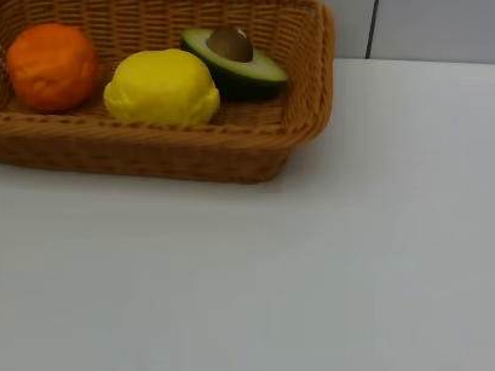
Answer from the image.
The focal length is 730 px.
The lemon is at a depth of 53.0 cm.
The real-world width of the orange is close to 7.1 cm.
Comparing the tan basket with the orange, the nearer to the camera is the tan basket.
